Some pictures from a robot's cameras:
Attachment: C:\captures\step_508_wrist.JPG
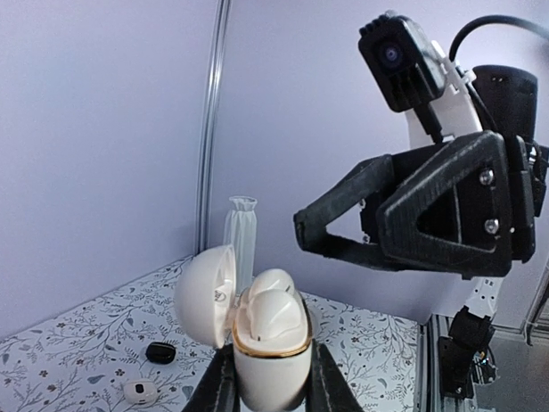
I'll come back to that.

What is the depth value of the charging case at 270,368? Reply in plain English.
From the lens, the charging case at 270,368 is about 6.9 cm away.
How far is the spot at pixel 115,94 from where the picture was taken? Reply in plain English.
The spot at pixel 115,94 has a depth from the camera of 57.6 cm.
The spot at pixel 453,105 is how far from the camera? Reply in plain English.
In this image, the depth of the spot at pixel 453,105 is roughly 15.0 cm.
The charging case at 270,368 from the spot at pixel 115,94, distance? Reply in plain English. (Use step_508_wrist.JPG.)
The charging case at 270,368 and the spot at pixel 115,94 are 67.9 cm apart.
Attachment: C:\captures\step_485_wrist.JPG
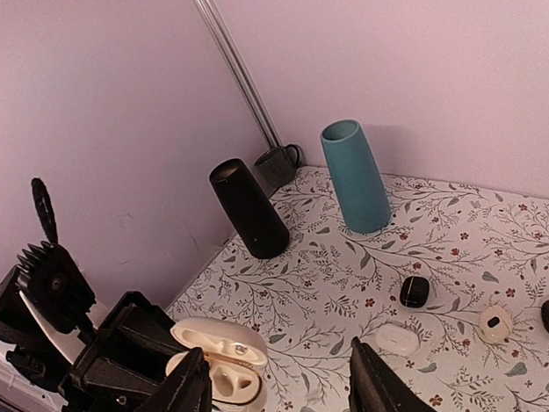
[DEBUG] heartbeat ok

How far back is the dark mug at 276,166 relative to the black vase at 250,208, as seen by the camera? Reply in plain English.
Relative to the camera, the dark mug at 276,166 is deeper than the black vase at 250,208 by 24.7 cm.
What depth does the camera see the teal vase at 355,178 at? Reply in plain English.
Relative to the camera, the teal vase at 355,178 sits at a depth of 49.5 cm.
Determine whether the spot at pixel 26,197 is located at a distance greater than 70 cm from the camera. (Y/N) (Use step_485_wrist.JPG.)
N
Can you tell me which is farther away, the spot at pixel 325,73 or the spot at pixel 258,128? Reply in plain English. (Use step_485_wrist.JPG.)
Out of the spot at pixel 325,73 and the spot at pixel 258,128, the one further from the camera is the spot at pixel 258,128.
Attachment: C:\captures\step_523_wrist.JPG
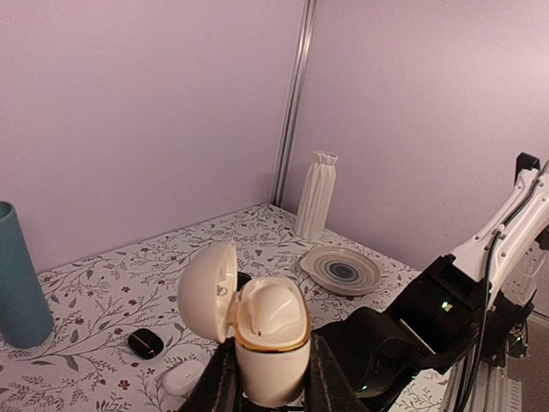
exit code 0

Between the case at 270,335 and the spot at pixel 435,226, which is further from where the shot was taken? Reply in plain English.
Checking the spot at pixel 435,226 against the case at 270,335, the farther from the camera turns out to be the spot at pixel 435,226.
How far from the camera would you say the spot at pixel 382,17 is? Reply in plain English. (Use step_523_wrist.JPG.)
The depth of the spot at pixel 382,17 is 68.9 cm.
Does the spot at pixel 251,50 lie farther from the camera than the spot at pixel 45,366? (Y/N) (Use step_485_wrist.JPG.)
Y
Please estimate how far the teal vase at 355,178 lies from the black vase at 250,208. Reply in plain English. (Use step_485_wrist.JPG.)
The actual distance between the teal vase at 355,178 and the black vase at 250,208 is close to 20.2 cm.
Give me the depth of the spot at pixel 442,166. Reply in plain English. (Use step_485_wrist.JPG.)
The camera is separated from the spot at pixel 442,166 by 56.6 cm.
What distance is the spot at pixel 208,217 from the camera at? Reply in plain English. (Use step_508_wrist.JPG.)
Measured from the camera, the spot at pixel 208,217 is 96.0 cm away.
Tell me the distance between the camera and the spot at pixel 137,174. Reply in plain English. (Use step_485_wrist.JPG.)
In camera coordinates, the spot at pixel 137,174 has a depth of 62.0 cm.
